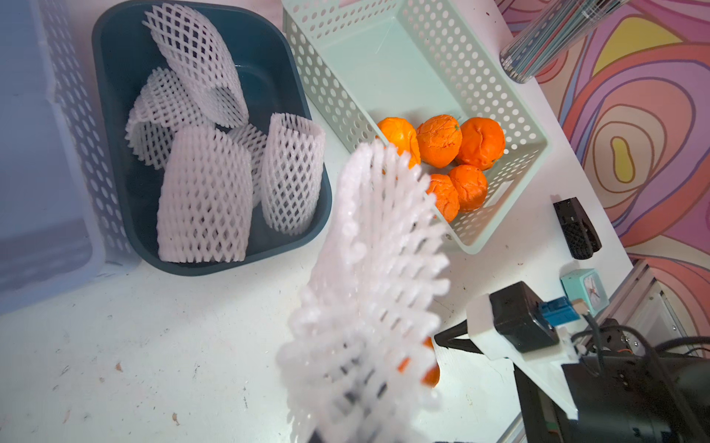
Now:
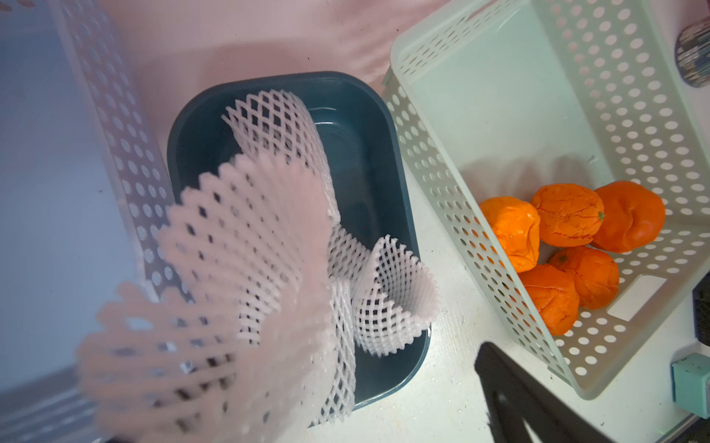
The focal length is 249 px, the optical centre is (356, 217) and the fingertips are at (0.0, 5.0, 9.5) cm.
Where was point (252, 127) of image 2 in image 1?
[166, 24]
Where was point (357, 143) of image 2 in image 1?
[270, 82]
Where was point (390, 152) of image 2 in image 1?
[289, 70]
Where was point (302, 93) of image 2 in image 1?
[213, 21]
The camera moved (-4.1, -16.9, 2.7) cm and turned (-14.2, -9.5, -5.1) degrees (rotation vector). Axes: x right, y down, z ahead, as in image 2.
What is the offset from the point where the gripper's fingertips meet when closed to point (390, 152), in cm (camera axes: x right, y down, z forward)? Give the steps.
In image 1: (289, 70)
Lens distortion: small
Corrected for the turn = (289, 70) rotated by (14.2, 9.5, 5.1) degrees = (341, -28)
Disparity in y = -28 - 152 = -180 px
Pixels from centre = -28 - 217 = -245 px
Depth = (focal length * move down - pixels from centre * move ahead) / disparity = (249 * (-16.9) - (-245) * 2.7) / (-180) = (-4208.1 - (-661.5)) / (-180) = -3546.6 / (-180) = 19.7 cm
Right of the camera ≈ 2.7 cm
Down from the camera ≈ -4.8 cm
Offset = (right, down, depth) - fingertips = (2.7, -4.8, 19.7) - (0.0, 5.0, 9.5) = (2.7, -9.8, 10.2) cm
Would the fingertips close on that exact spot? no
